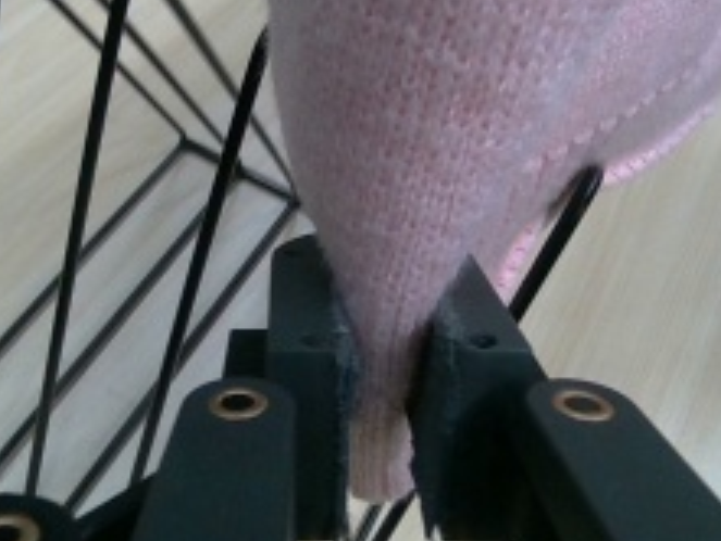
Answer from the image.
Between point (269, 99) and point (53, 291), the one lying at greater depth is point (269, 99).
Comparing how far point (223, 301) and point (406, 213) are from the camera, the nearer is point (406, 213).
The depth of point (644, 301) is 33.5 centimeters.
